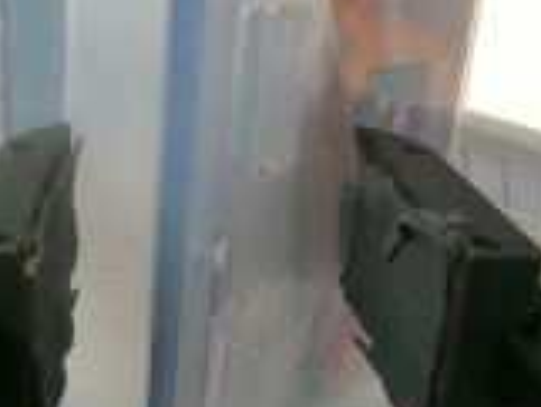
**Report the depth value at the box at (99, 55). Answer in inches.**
3.6 in.

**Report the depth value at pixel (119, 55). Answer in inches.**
3.5 in.

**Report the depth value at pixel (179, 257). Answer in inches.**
3.4 in.

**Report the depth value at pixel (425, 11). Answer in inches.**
5.0 in.

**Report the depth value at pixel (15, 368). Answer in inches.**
2.8 in.

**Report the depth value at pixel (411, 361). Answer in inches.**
3.4 in.

